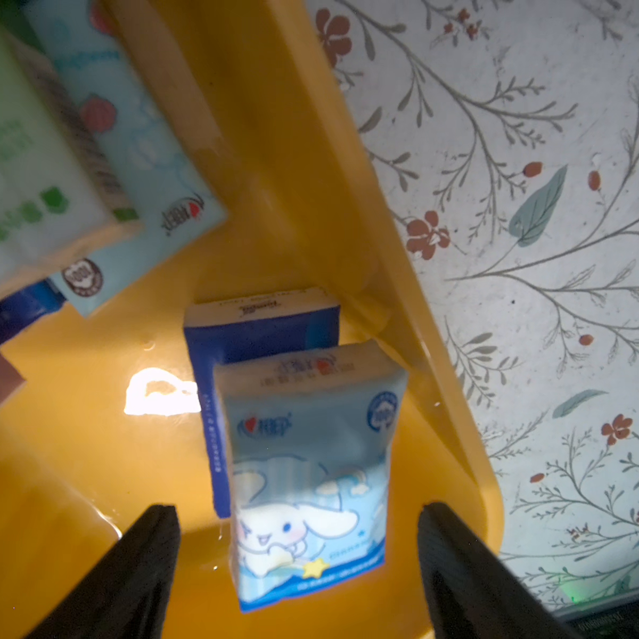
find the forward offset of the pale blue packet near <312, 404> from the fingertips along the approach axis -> 1.0 cm
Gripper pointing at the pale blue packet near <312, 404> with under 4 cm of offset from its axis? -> yep
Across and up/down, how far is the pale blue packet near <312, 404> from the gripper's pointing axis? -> right: 0.5 cm, then up: 2.9 cm
